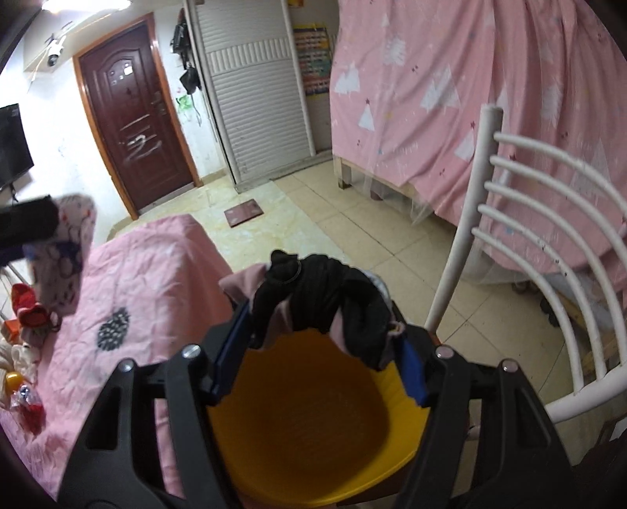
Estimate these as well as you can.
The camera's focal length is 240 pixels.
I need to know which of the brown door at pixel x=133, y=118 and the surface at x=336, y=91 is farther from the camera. brown door at pixel x=133, y=118
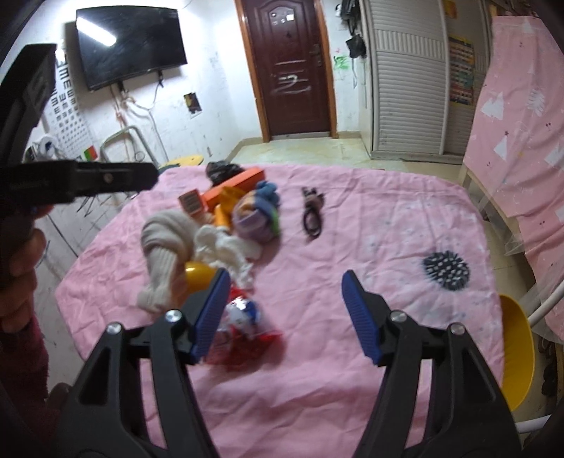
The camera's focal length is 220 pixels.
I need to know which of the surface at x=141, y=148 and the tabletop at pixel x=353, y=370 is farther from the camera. surface at x=141, y=148
